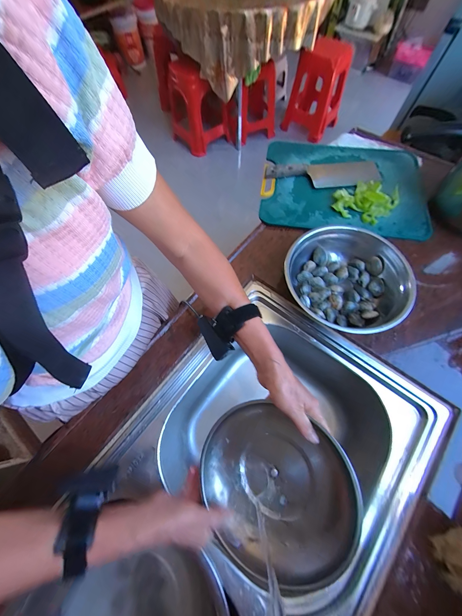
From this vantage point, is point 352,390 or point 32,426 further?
point 32,426

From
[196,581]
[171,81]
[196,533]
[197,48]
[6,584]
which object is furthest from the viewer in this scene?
[171,81]

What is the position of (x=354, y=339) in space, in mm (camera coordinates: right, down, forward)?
(236, 61, 433)

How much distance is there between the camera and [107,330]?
0.29m

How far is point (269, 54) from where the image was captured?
1399 mm

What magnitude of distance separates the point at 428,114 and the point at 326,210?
0.27 m

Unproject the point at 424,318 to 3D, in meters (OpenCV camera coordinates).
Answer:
(0.382, 0.021, 0.446)

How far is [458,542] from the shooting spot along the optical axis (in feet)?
0.95

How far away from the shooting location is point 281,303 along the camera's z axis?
474 millimetres

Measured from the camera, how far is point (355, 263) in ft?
1.56

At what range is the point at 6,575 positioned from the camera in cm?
20.5

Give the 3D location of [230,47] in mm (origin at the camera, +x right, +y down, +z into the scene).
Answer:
(-5, -1528, 1334)

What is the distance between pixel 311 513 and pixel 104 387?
342 mm

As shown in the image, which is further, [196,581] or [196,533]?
[196,581]

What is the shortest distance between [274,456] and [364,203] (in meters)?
0.56

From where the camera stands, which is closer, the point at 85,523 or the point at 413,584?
the point at 85,523

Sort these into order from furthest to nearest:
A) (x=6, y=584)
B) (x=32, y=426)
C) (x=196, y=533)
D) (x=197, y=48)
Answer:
(x=197, y=48) → (x=32, y=426) → (x=196, y=533) → (x=6, y=584)

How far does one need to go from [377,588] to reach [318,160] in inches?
33.20

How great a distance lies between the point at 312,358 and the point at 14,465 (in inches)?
48.75

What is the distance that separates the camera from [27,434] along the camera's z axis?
1072 mm

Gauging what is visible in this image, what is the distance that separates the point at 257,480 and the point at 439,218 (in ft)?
2.27

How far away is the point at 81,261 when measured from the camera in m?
0.19

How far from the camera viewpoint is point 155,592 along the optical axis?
0.38 metres
